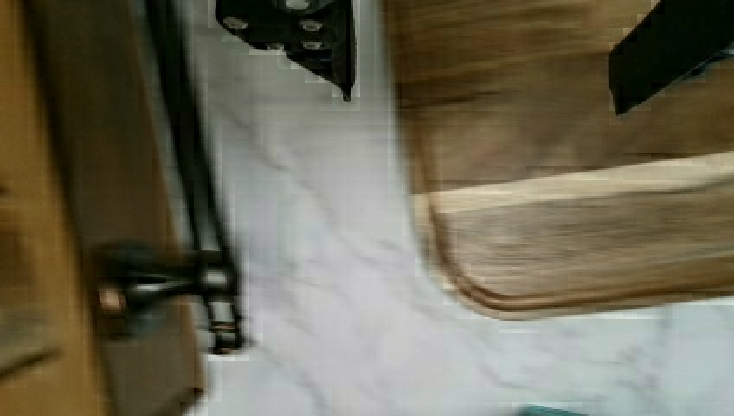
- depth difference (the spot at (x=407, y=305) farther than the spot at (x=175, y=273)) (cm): 7
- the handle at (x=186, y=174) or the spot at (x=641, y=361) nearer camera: handle at (x=186, y=174)
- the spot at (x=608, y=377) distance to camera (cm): 35
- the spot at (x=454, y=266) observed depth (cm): 34
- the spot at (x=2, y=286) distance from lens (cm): 22
